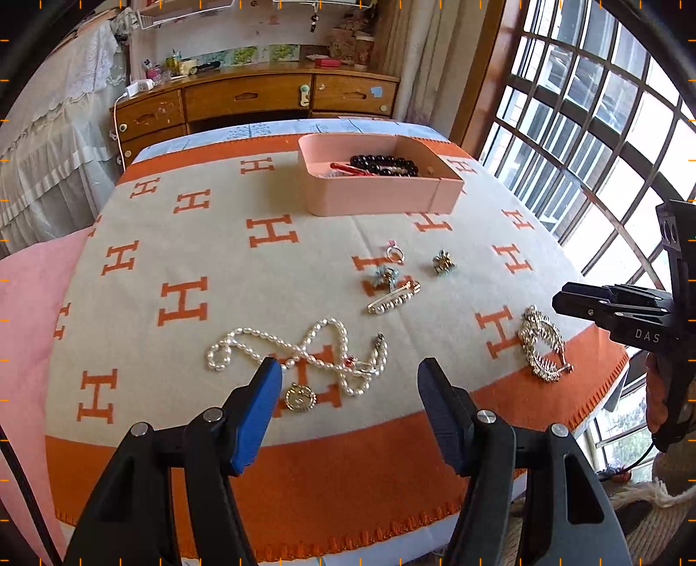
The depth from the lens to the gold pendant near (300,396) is 0.16 m.
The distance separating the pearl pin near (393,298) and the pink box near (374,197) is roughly 0.11 m.
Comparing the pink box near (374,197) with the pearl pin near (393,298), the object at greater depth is the pink box.
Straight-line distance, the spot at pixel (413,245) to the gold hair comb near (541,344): 0.17 m.
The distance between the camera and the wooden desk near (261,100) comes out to 0.77 m.
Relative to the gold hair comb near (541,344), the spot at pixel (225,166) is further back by 0.12 m.
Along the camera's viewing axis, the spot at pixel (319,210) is 0.26 m out.
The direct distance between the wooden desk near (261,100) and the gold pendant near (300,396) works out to 1.05 m.
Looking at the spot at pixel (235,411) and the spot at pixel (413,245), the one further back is the spot at pixel (413,245).
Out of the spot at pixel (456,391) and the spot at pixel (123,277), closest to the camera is the spot at pixel (456,391).
